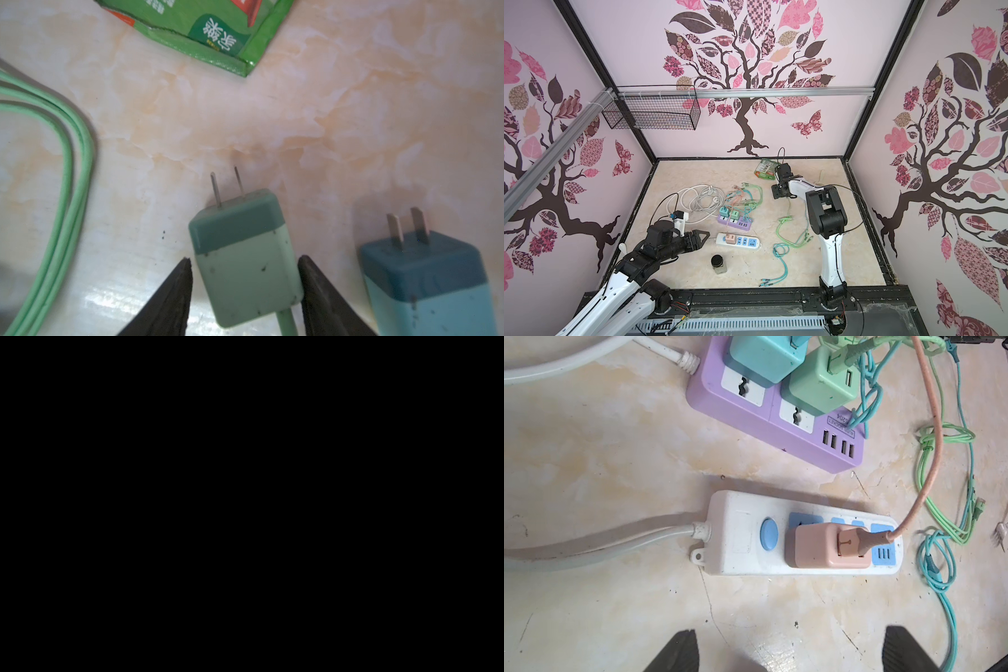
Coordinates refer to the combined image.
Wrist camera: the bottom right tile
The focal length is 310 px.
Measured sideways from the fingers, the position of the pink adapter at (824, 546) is 2.4 cm right.
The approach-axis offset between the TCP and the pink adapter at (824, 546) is 9.0 cm.
